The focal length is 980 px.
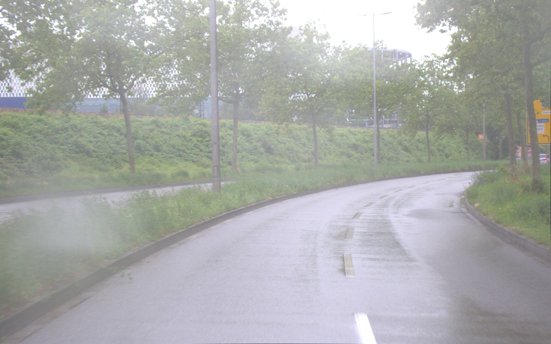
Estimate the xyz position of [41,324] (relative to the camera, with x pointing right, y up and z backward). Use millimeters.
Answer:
(-2071, -1380, -8766)

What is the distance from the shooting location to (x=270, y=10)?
204ft

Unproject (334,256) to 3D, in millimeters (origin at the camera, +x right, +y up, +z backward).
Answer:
(957, -1380, -15430)

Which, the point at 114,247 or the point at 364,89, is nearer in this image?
the point at 114,247

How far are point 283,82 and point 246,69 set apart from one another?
3945mm

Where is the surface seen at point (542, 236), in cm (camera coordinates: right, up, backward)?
(474, -119, -1733)

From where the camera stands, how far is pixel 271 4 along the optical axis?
6210 cm

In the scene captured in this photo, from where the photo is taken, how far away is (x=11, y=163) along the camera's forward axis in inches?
2738

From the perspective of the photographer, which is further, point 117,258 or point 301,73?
point 301,73

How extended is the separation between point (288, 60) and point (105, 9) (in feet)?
67.6

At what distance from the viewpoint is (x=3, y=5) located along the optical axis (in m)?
30.3

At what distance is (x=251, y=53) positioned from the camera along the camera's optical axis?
193ft

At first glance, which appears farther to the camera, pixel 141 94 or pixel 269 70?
pixel 269 70

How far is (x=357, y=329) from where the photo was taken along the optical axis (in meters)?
8.75

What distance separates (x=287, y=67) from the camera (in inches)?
2531

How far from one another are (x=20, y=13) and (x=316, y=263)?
59.7ft

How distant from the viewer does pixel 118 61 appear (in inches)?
1774

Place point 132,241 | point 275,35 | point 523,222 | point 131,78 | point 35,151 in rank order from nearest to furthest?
point 132,241 < point 523,222 < point 131,78 < point 275,35 < point 35,151

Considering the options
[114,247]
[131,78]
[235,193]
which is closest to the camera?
[114,247]

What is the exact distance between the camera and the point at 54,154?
74.6 meters

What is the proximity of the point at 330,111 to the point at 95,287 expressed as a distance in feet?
220

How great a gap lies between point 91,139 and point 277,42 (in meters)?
20.7

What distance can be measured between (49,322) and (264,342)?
7.01 ft
